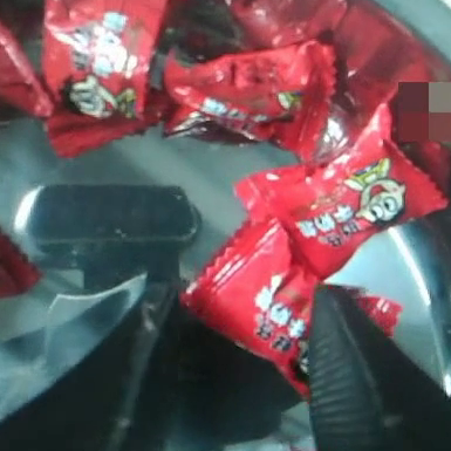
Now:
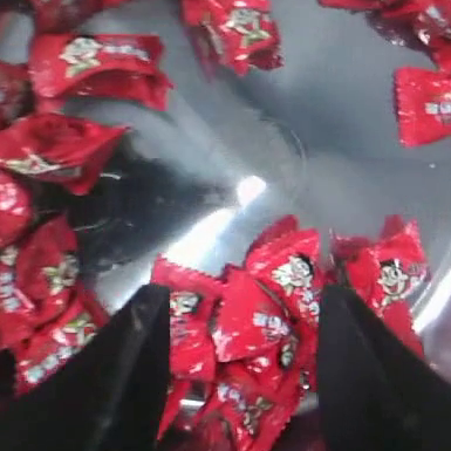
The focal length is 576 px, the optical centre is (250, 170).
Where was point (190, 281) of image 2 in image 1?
out of view
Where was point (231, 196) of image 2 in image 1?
out of view
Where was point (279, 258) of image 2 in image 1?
out of view
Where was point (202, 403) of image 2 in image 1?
out of view
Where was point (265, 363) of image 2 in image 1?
out of view
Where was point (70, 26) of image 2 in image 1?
out of view
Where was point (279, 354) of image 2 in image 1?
out of view
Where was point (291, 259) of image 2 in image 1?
out of view
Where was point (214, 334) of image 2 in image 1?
out of view
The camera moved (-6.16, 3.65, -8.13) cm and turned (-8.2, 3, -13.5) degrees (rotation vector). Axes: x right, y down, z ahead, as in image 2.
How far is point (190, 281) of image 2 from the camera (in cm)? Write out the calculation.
Match in image 1: out of view, so can't triangulate
Depth by eye ≈ 20.4 cm
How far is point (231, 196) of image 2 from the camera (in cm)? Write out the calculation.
Match in image 1: out of view, so can't triangulate
Depth by eye ≈ 21.1 cm
